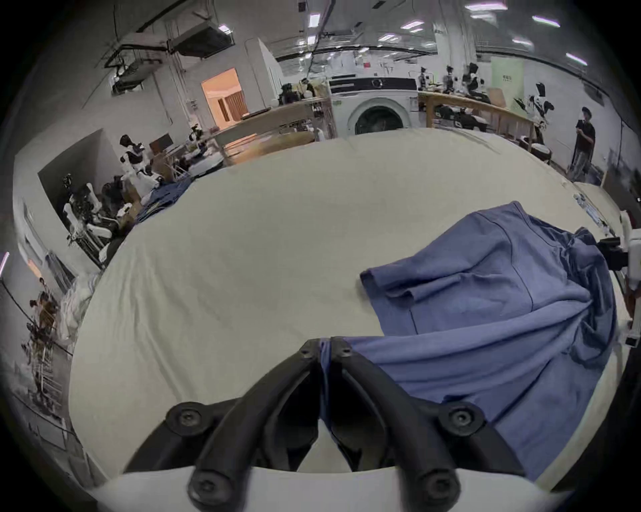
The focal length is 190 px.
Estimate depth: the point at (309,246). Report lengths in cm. 28.0 cm
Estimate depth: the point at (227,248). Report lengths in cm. 31.5 cm
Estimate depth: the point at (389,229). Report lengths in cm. 27.3 cm
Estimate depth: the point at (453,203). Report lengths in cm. 28.6 cm
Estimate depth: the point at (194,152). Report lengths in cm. 252.0 cm
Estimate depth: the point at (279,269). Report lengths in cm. 26.0 cm
